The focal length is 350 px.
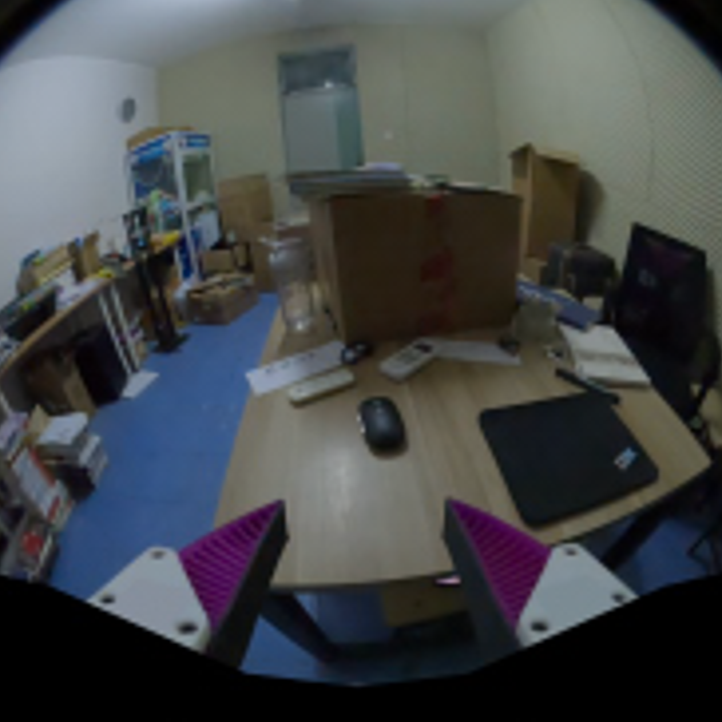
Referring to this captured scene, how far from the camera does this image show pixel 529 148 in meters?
1.743

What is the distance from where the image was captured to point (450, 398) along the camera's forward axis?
55.4 cm

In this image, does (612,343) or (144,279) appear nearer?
(612,343)

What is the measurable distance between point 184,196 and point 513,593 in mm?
3435

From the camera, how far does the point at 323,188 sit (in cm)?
58.1

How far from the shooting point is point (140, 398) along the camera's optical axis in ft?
6.158

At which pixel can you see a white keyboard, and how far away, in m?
(323, 390), 0.582 m

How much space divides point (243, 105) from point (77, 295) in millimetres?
2843

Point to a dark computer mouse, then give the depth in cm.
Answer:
[382,422], 47.5 cm

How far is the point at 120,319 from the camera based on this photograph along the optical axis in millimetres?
2007

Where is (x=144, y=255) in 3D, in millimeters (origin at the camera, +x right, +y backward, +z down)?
(-1626, -2163, -809)

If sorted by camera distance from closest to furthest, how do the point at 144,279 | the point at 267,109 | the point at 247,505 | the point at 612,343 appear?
1. the point at 247,505
2. the point at 612,343
3. the point at 144,279
4. the point at 267,109

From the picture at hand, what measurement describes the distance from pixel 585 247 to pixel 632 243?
0.621m

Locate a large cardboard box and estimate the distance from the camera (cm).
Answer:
(418,259), 64.8 cm

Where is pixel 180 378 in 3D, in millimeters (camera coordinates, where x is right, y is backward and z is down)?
(-1167, -2034, 108)

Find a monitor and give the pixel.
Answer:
[664, 311]

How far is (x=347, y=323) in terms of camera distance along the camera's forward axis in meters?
0.692

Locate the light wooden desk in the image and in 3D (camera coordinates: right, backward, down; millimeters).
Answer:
[410, 505], at (59, -386, 172)

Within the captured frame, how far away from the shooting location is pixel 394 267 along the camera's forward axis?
64.9 centimetres

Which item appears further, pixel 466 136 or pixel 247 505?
pixel 466 136

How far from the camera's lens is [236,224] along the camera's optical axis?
3.004 m

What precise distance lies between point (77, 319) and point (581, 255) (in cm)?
342.3
